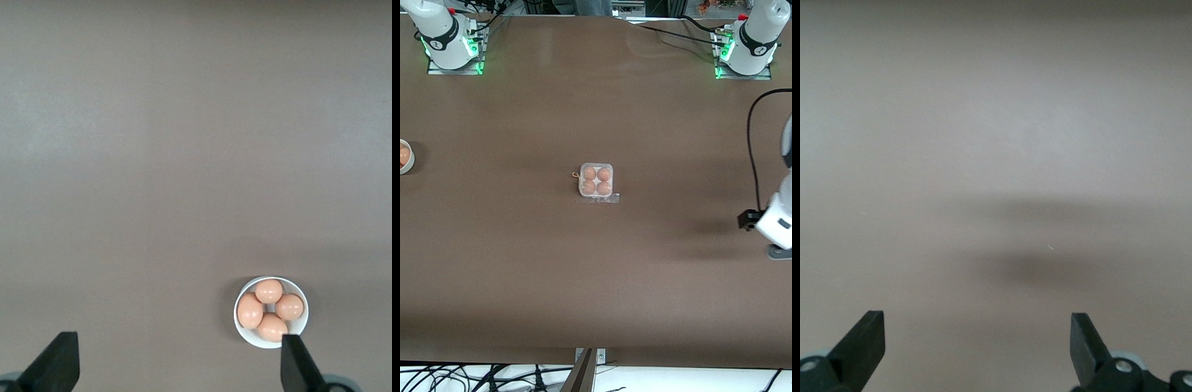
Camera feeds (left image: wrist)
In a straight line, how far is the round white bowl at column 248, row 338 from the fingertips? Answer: 42 centimeters.
